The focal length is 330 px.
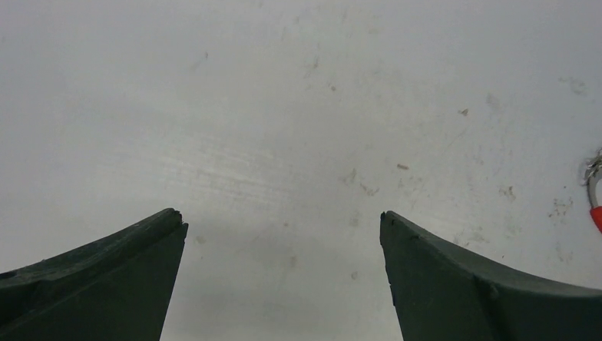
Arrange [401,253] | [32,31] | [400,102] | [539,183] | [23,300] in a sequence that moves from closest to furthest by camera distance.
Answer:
[23,300]
[401,253]
[32,31]
[400,102]
[539,183]

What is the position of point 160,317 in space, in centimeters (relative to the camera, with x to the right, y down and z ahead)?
(-5.3, 5.5, 12.2)

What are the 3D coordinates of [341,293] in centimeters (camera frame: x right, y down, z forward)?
(3.5, 10.7, 28.8)

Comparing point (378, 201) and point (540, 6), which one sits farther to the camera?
point (540, 6)

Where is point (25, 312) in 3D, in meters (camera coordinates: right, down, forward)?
(-0.052, 0.027, 0.060)

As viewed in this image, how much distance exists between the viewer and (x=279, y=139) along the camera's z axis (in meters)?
0.289

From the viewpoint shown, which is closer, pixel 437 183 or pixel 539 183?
pixel 437 183

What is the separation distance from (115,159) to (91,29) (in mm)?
106

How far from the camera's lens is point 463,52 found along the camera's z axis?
35.0 cm

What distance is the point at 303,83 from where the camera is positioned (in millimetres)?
301

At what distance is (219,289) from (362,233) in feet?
0.432

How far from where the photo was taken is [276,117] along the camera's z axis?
0.954ft

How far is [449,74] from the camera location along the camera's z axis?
34.3 centimetres

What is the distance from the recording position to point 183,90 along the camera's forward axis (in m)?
0.273

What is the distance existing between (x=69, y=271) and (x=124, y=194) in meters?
0.196

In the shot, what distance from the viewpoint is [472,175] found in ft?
1.104

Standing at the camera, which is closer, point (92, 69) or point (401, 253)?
point (401, 253)

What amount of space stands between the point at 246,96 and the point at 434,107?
0.186 m

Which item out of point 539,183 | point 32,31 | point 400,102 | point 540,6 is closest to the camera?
point 32,31

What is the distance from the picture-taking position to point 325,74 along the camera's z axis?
1.008ft

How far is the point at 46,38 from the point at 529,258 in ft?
1.579

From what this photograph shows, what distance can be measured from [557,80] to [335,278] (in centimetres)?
33.5

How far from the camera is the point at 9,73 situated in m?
0.242
